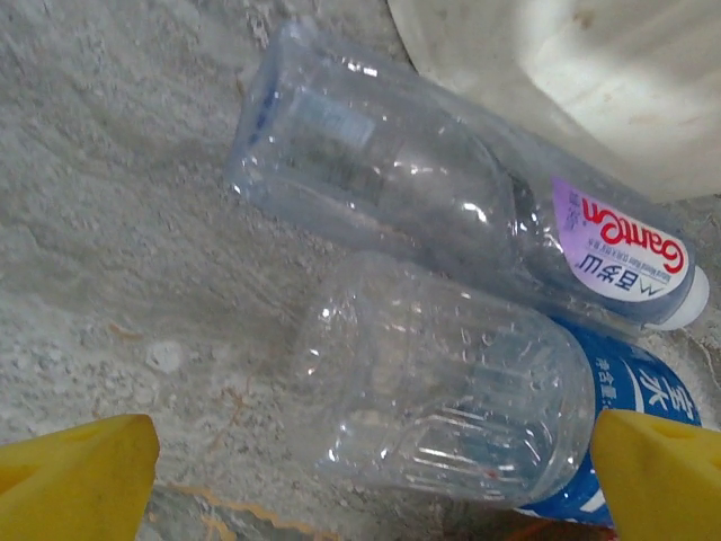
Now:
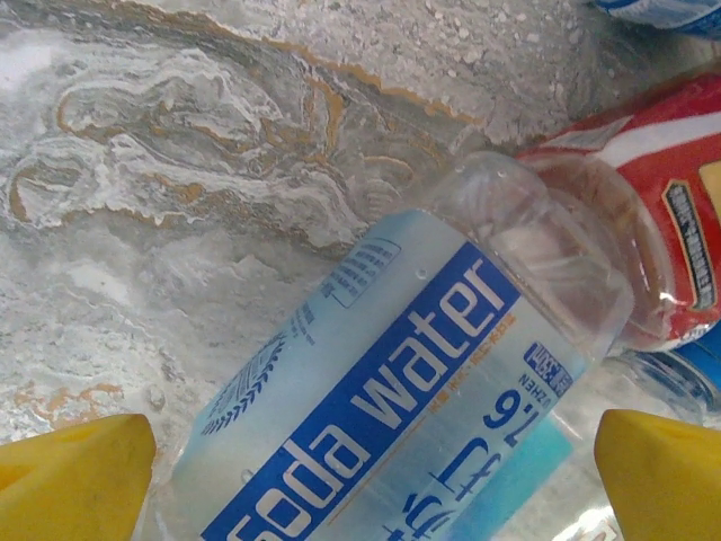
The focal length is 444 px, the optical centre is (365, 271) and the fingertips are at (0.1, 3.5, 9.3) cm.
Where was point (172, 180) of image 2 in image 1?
out of view
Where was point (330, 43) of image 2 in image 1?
[233, 484]
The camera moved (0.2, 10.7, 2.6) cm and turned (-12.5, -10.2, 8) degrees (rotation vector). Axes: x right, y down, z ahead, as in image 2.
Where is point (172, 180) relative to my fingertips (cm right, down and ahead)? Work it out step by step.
Match in image 1: out of view, so can't triangulate
Depth ≈ 12.7 cm
Right of the camera = (x − centre x) × depth ÷ focal length = (172 − 365) × 12.7 ÷ 444 = -5.5 cm
Down from the camera = (y − centre y) × depth ÷ focal length = (180 − 271) × 12.7 ÷ 444 = -2.6 cm
Offset = (right, down, depth) − fingertips = (-5.5, -2.6, 12.7) − (0.1, 3.5, 9.3) = (-5.6, -6.1, 3.4) cm
Would closing now pinch that exact spot? no
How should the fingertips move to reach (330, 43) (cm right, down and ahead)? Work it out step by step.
Match in image 1: (233, 484)
Lens distortion: small
Corrected for the turn = (233, 484) rotated by (12.5, 10.2, -8) degrees = (343, 379)
Parallax in y = 379 − 43 = 336 px
Pixels from centre = 379 − 271 = 108 px
Depth = (focal length × move down − pixels from centre × move ahead) ÷ parallax = (444 × 10.7 − 108 × 2.6) ÷ 336 = (4750.8 − 280.8) ÷ 336 = 4470 ÷ 336 = 13.3 cm
Right of the camera = (x − centre x) × depth ÷ focal length = (330 − 365) × 13.3 ÷ 444 = -1.0 cm
Down from the camera = (y − centre y) × depth ÷ focal length = (43 − 271) × 13.3 ÷ 444 = -6.8 cm
Offset = (right, down, depth) − fingertips = (-1.0, -6.8, 13.3) − (0.1, 3.5, 9.3) = (-1.1, -10.3, 4.0) cm
Would closing now pinch that exact spot? no
